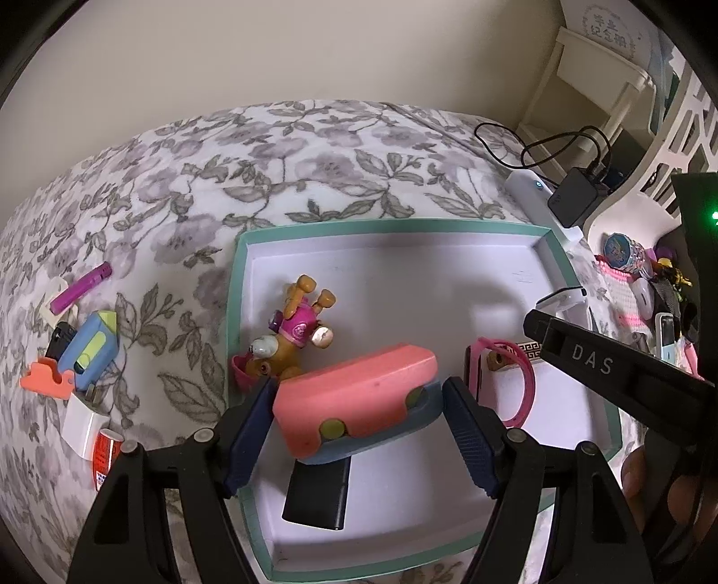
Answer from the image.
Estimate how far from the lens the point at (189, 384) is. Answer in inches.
6.4 inches
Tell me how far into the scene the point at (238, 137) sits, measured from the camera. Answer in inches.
11.3 inches
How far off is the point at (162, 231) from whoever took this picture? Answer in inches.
8.5 inches
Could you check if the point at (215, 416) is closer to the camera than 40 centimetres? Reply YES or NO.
YES
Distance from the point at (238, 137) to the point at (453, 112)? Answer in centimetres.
37.0 centimetres
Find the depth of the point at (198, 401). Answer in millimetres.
160 millimetres
